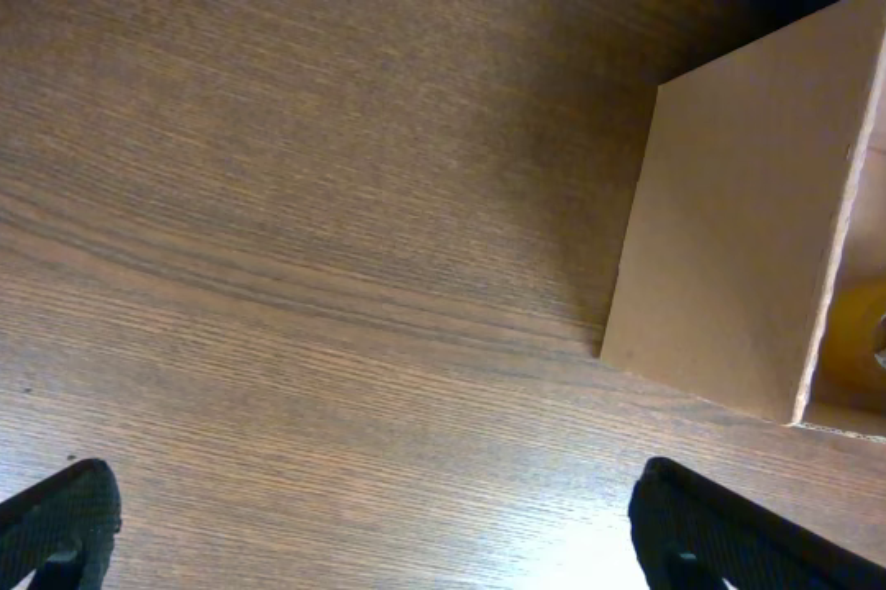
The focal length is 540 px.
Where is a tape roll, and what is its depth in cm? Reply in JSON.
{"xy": [865, 338], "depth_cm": 26.5}
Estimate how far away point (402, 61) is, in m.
0.231
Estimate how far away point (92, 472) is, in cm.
8.7
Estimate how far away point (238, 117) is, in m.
0.223
